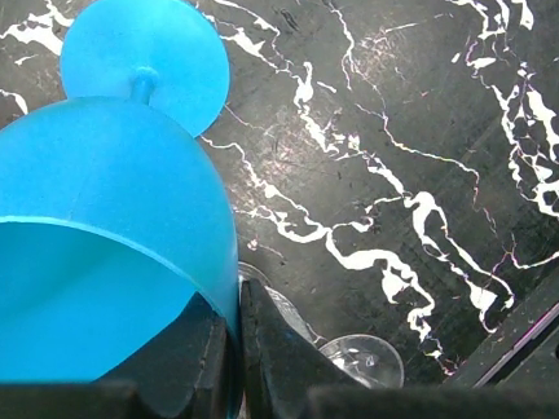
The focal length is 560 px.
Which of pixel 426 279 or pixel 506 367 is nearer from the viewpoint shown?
pixel 426 279

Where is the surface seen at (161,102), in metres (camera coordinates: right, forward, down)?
(-0.053, 0.249, -0.048)

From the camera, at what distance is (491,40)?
315 millimetres

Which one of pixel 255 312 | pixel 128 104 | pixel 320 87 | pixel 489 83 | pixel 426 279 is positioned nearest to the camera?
pixel 255 312

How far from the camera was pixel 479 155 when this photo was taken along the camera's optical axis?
33.2 cm

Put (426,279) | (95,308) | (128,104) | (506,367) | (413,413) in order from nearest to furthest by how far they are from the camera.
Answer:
(413,413) < (128,104) < (95,308) < (426,279) < (506,367)

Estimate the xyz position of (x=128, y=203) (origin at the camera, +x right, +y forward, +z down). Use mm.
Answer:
(-29, 105, -1)

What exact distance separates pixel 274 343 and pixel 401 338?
0.28 meters

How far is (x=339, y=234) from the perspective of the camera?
32.6 cm

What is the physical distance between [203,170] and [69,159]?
3.8 cm

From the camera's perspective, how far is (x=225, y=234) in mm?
130

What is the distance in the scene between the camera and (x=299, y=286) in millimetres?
330

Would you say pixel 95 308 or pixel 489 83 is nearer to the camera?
pixel 95 308

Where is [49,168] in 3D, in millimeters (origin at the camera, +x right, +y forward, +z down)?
(-45, 106, -8)

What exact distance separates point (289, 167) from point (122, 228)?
215mm

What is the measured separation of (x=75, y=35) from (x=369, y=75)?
6.02 inches

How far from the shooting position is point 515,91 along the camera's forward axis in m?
0.33

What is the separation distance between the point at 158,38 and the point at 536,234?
0.26m

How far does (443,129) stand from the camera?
12.71 inches

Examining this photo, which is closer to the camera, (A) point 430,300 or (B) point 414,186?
(B) point 414,186

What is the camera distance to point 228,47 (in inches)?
11.24

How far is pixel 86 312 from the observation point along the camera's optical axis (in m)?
0.16

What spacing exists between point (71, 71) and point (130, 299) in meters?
0.12
